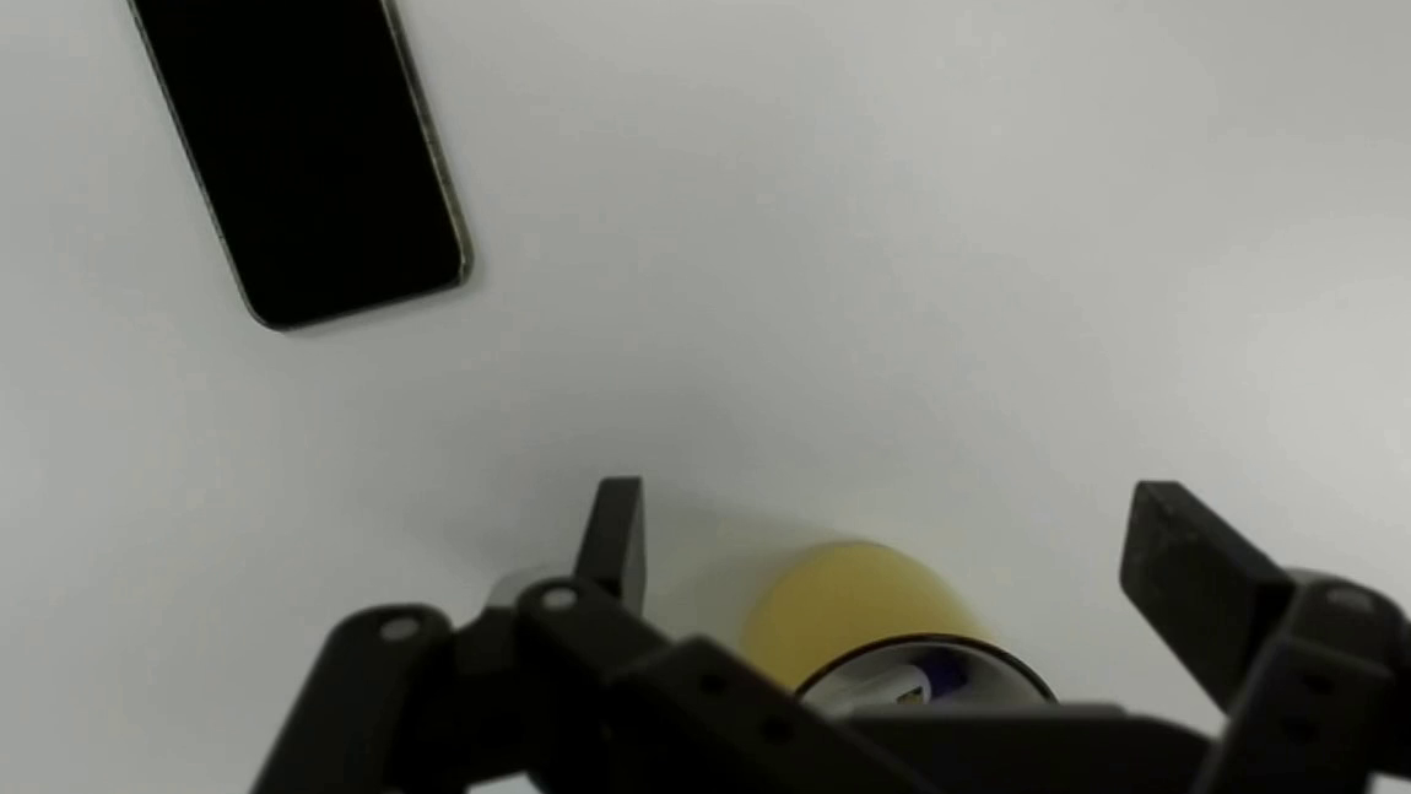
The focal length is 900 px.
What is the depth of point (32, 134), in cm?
28.1
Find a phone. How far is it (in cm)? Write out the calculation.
Location: (271, 30)
Endpoints: (188, 153), (416, 80)
Apparent size = sqrt((416 - 188)^2 + (153 - 80)^2) = 239 px
Physical size: about 7.5 cm
Depth = focal length * physical size / apparent size = 900 * 7.5 / 239 = 28.2 cm
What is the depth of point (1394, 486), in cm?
34.7
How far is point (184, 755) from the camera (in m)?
0.336
